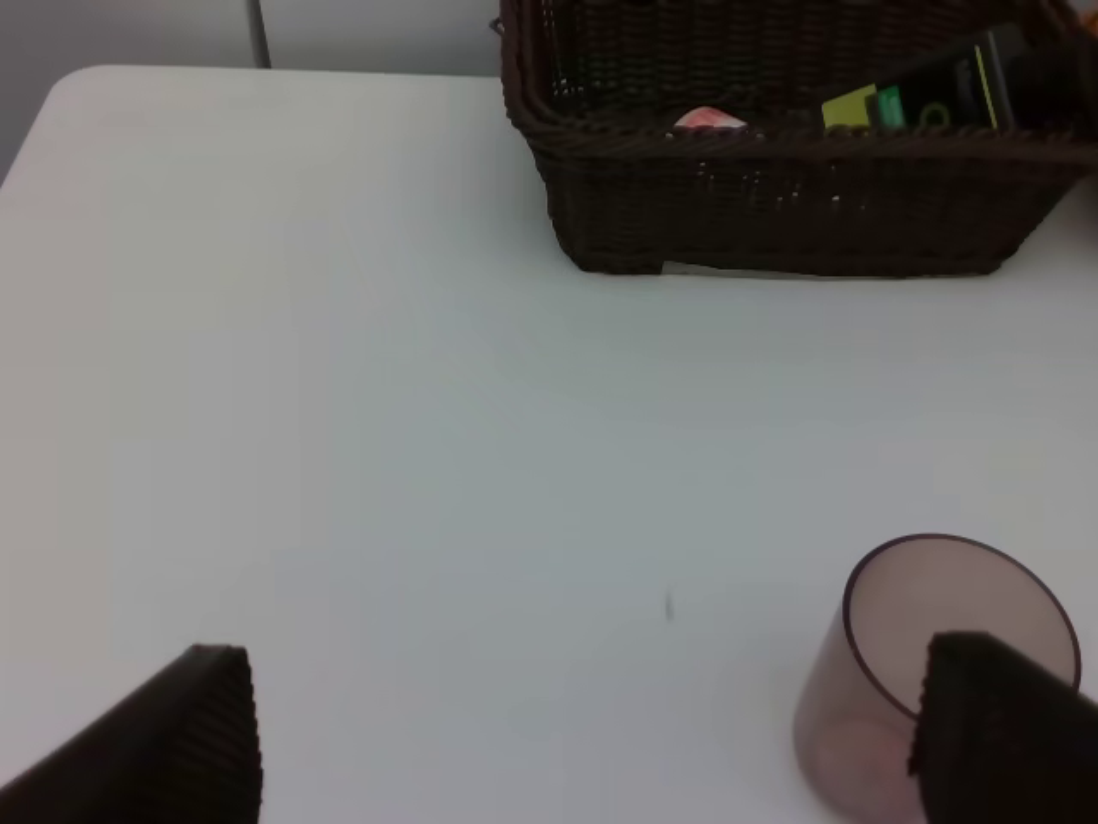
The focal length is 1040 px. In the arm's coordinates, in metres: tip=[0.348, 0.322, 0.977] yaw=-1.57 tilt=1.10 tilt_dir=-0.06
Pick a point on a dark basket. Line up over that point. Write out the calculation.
Dark basket: at (776, 196)
Spot straight below the gripper: below the image
Gap right in the image ≈ 0.125 m
Gap up in the image ≈ 0.341 m
Image right, in the arm's axes = (cos(yaw), sin(yaw)) = (cos(-1.57), sin(-1.57)) = (0.001, -1.000)
Image up, in the arm's axes = (-sin(yaw), cos(yaw)) = (1.000, 0.001)
Move = gap right * image right + gap up * image up = 0.125 * (0.001, -1.000) + 0.341 * (1.000, 0.001) = (0.341, -0.125) m
Target = tip + move = (0.348, 0.322) + (0.341, -0.125) = (0.689, 0.197) m
Length of the move = sqrt(0.341^2 + (-0.125)^2) = 0.363 m
Lined up to begin with (within 0.02 m)? 0.363 >= 0.02, so no
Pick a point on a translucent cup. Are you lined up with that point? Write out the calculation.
Translucent cup: at (917, 587)
Spot straight below the gripper: below the image
Gap right in the image ≈ 0.133 m
Gap up in the image ≈ 0.118 m
Image right, in the arm's axes = (cos(yaw), sin(yaw)) = (cos(-1.57), sin(-1.57)) = (0.001, -1.000)
Image up, in the arm's axes = (-sin(yaw), cos(yaw)) = (1.000, 0.001)
Move = gap right * image right + gap up * image up = 0.133 * (0.001, -1.000) + 0.118 * (1.000, 0.001) = (0.118, -0.133) m
Target = tip + move = (0.348, 0.322) + (0.118, -0.133) = (0.466, 0.189) m
Length of the move = sqrt(0.118^2 + (-0.133)^2) = 0.178 m
Lined up (within 0.02 m)? 0.178 >= 0.02, so no
